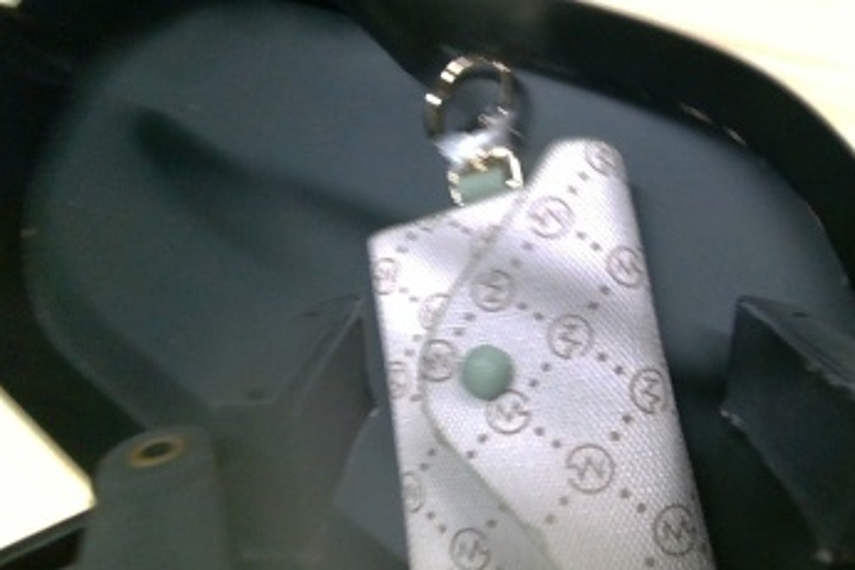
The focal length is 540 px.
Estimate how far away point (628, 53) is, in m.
0.119
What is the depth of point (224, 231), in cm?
17.0
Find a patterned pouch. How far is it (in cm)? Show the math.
Pixel: (539, 397)
Edge pixels: (390, 398), (665, 363)
Apparent size = sqrt((665 - 390)^2 + (398 - 363)^2) = 277 px
Actual size: about 5.3 cm
Distance from the camera = focal length * actual size / apparent size = 540 * 5.3 / 277 = 10.3 cm
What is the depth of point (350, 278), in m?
0.151
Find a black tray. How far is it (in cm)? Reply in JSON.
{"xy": [162, 187], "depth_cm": 18.3}
